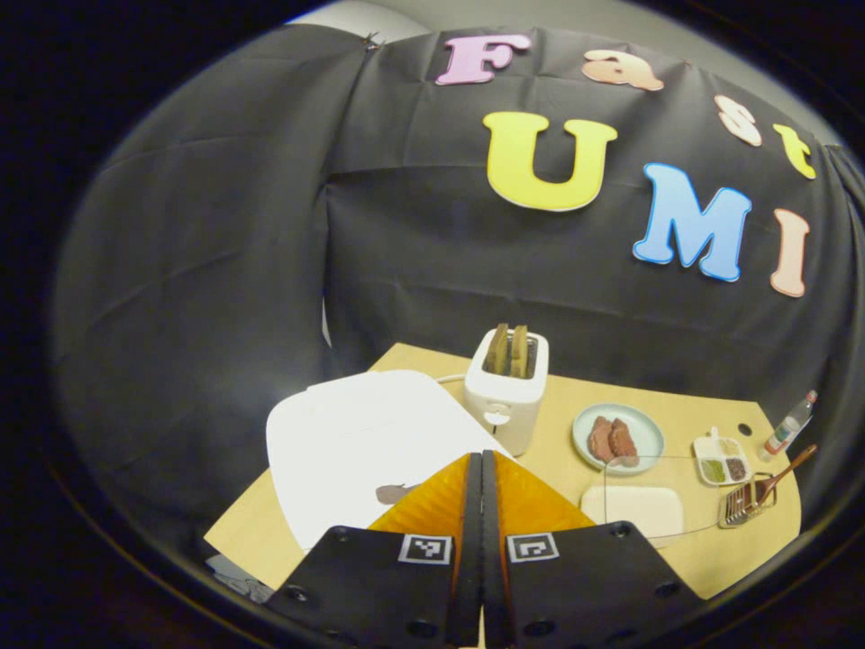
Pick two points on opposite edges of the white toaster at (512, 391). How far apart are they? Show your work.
Actual size ~ 13.2 cm
Edges: (465, 378), (541, 399)
Apparent size = sqrt((541 - 465)**2 + (399 - 378)**2) = 79 px
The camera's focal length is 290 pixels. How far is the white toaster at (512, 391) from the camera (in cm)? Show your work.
Depth = focal length * actual size / apparent size = 290 * 13.2 / 79 = 48.5 cm
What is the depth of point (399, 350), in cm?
86.6
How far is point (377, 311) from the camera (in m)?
0.901
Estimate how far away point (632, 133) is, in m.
0.509
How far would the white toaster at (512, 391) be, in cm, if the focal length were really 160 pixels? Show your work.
Depth = focal length * actual size / apparent size = 160 * 13.2 / 79 = 26.7 cm
